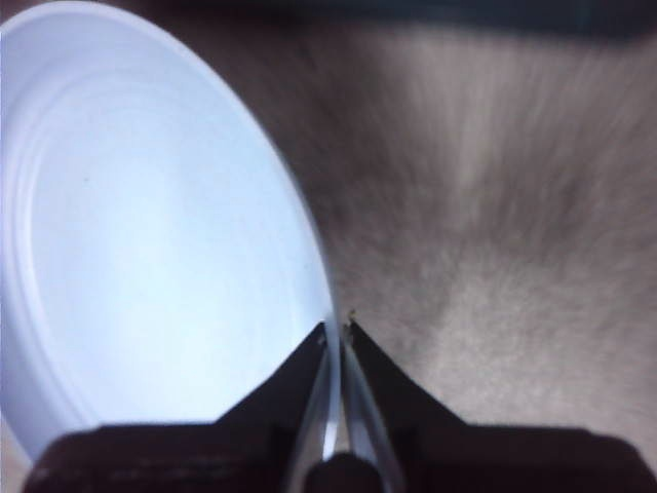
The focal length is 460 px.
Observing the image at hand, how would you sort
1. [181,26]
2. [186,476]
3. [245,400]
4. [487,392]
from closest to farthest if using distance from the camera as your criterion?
[186,476] < [245,400] < [487,392] < [181,26]

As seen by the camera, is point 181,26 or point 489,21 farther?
point 181,26

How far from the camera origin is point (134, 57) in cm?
14.1

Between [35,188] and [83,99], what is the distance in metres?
0.049

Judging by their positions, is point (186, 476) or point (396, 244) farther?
point (396, 244)

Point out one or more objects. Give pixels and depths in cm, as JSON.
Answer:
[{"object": "light-blue plate", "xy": [143, 235], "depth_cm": 17.0}]

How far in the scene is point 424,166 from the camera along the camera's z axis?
0.157m

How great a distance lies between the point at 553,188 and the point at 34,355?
0.216 m

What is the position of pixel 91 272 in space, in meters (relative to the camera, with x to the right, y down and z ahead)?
(-0.097, 0.011, 0.184)

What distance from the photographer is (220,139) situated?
0.464 feet

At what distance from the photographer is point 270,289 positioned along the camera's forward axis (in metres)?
0.150

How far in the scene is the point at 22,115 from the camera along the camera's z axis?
17.0 cm

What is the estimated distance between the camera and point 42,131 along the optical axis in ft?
0.564

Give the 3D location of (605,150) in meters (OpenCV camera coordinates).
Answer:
(0.080, -0.028, 0.138)

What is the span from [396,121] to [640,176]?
0.246ft

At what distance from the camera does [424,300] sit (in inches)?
6.46

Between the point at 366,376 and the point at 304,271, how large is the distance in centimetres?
5.2

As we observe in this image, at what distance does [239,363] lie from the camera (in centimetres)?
16.2
